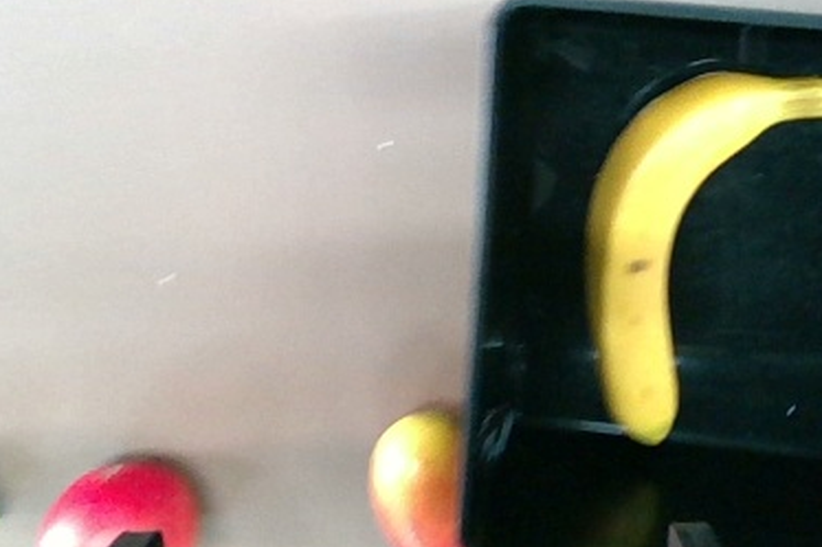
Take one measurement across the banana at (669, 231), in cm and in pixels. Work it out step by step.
Physical span ~ 15.4 cm
Opposite edges: (598, 370), (750, 75)
Span in pixels = sqrt((750 - 598)**2 + (370 - 75)**2) = 332 px
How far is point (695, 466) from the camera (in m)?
0.430
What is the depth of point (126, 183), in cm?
43.2
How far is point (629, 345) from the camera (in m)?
0.393
